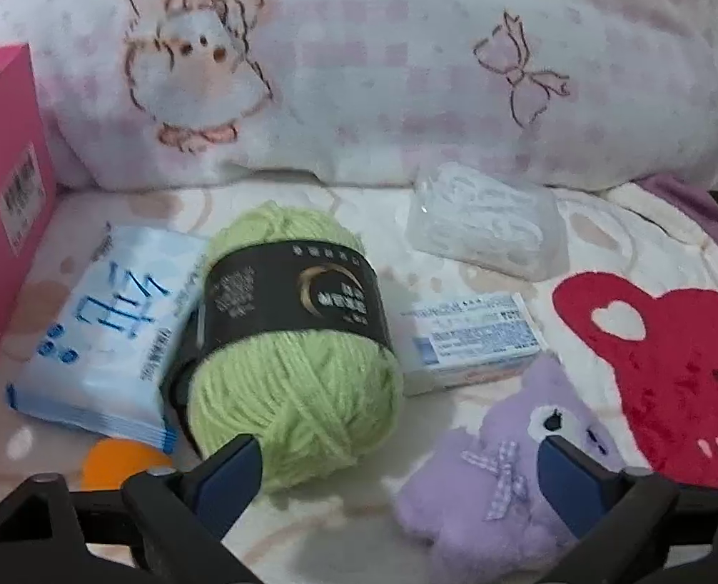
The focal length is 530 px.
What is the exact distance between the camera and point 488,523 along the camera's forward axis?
0.173 metres

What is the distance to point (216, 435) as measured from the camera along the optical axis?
0.570 feet

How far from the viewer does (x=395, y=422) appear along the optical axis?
0.636ft

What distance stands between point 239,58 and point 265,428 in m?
0.219

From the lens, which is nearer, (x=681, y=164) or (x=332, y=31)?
(x=332, y=31)

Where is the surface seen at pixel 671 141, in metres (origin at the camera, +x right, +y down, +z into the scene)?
(0.244, -0.123, 0.356)

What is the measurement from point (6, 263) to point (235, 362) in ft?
0.501

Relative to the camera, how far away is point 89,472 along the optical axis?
17.5cm

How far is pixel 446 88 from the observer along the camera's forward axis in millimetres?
319

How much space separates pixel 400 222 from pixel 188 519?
0.867 feet

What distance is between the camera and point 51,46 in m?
0.259

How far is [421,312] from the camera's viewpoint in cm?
25.7

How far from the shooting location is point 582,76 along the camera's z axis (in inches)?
12.88

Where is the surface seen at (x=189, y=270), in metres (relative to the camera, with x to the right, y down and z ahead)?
(-0.084, -0.011, 0.255)

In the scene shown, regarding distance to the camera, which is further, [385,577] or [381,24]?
[381,24]

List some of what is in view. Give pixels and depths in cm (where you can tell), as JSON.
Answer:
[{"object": "orange ball", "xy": [115, 460], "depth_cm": 17.8}, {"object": "small white box", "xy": [472, 335], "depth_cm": 25.1}, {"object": "clear plastic case", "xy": [486, 221]}, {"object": "blue tissue pack", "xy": [111, 335], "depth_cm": 21.8}, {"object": "pink checked pillow", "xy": [361, 36], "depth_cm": 30.5}, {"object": "green yarn ball", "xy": [293, 343], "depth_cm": 17.7}]

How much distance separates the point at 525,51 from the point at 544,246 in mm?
134

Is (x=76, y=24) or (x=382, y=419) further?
(x=76, y=24)
